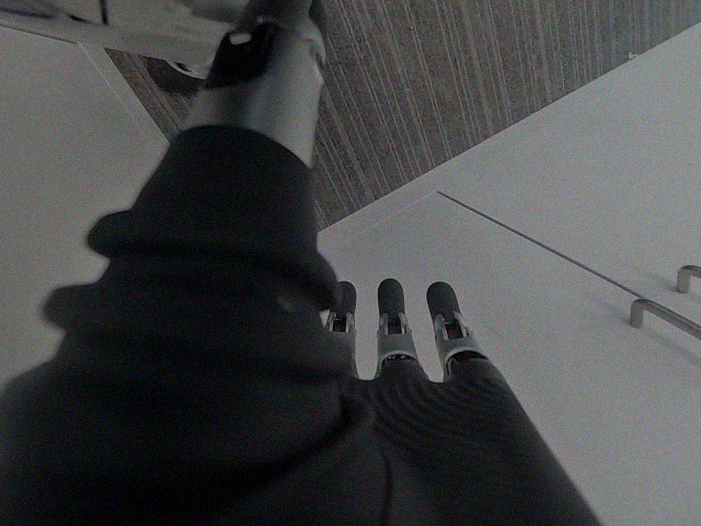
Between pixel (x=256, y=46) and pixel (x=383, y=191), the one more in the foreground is pixel (x=256, y=46).
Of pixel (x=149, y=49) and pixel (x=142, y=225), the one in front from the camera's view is pixel (x=142, y=225).
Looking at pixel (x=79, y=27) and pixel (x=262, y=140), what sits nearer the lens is pixel (x=262, y=140).
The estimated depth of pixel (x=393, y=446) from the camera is 6.4 cm.
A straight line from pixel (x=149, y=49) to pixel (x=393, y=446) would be 17.0 cm long.
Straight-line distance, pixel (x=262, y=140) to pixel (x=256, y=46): 2.7 cm.
